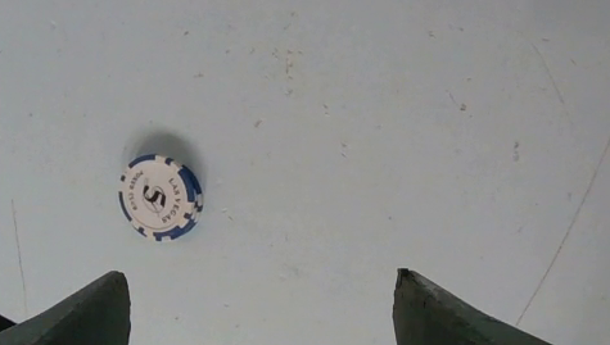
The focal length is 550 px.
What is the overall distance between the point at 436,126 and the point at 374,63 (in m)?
0.04

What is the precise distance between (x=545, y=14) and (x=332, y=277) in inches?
5.34

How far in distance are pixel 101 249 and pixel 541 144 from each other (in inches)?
8.44

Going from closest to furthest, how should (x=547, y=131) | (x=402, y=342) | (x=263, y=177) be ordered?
(x=402, y=342) → (x=547, y=131) → (x=263, y=177)

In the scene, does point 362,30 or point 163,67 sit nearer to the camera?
point 362,30

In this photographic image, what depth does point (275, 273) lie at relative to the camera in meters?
0.26

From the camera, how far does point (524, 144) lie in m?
0.22

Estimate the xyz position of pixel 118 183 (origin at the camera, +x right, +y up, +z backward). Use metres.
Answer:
(-0.095, -0.005, -0.275)

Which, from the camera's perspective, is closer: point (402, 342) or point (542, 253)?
point (402, 342)

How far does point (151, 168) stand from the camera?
0.849 feet

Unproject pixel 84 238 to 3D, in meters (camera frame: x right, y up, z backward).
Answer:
(-0.119, -0.035, -0.286)

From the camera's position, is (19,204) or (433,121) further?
(19,204)

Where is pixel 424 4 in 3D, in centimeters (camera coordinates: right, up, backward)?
(4.6, 6.6, -22.7)

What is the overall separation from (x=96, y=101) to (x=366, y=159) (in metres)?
0.14

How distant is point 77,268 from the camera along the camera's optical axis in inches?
11.40

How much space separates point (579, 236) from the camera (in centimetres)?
22.3

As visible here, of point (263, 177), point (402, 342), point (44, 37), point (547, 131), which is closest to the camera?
point (402, 342)

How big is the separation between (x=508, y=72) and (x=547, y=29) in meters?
0.02

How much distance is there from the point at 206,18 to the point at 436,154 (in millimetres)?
117

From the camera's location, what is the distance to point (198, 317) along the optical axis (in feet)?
0.90

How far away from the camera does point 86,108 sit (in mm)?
274

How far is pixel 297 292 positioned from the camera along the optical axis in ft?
0.85

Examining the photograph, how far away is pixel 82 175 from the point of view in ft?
0.92
